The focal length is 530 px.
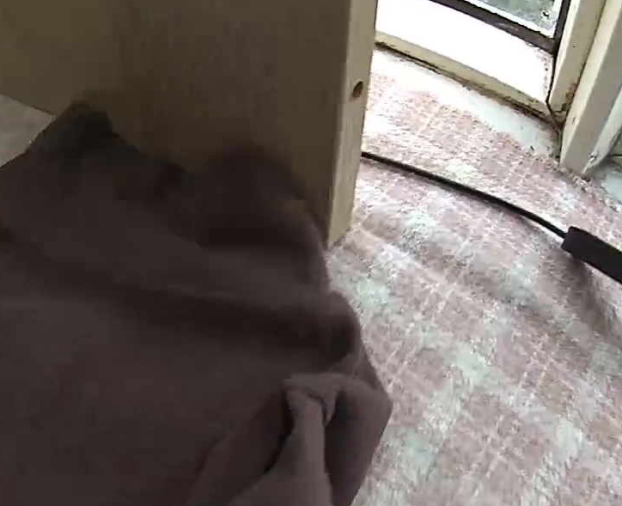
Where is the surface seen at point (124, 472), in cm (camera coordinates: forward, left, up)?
(18.2, 7.2, -8.2)

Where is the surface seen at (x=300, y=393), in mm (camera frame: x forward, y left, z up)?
(172, 3, -46)

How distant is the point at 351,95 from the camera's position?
0.608ft

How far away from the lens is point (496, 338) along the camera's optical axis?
0.21 m

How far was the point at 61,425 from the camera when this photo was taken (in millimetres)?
192

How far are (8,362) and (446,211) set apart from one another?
0.21 meters

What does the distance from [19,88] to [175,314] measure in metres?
0.23

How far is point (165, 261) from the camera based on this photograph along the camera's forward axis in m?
0.22

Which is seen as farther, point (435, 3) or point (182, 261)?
point (435, 3)

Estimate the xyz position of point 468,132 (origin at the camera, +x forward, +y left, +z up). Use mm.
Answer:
(268, -82, 66)

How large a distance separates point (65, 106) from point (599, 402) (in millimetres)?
323

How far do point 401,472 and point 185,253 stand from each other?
126 millimetres

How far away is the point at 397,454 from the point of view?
0.19 metres

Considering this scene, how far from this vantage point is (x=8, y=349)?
0.21m

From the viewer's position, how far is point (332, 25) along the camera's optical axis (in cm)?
16.1

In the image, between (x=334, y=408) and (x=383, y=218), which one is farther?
(x=383, y=218)

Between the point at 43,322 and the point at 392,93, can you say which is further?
the point at 392,93

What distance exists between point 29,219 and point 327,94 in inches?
6.28

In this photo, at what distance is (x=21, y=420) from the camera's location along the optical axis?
19.4 centimetres

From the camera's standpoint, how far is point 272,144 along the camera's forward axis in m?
0.22

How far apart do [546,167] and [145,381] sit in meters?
0.22
